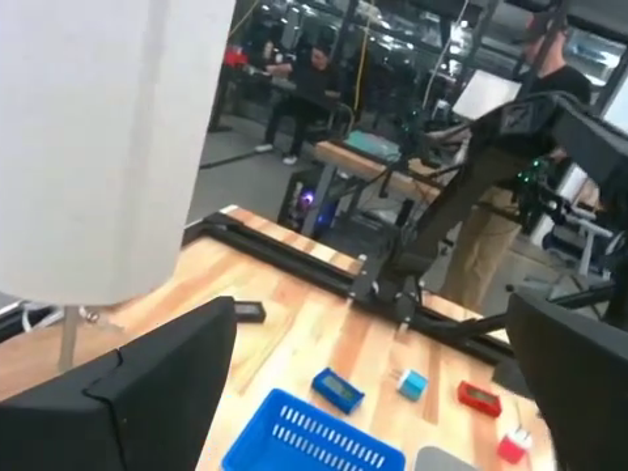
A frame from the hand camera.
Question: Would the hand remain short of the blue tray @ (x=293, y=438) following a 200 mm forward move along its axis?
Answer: yes

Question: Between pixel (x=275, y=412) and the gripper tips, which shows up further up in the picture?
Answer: the gripper tips

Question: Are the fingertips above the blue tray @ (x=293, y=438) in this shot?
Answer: yes

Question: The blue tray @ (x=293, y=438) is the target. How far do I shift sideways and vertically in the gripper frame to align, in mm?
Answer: 60 mm left, then 301 mm down

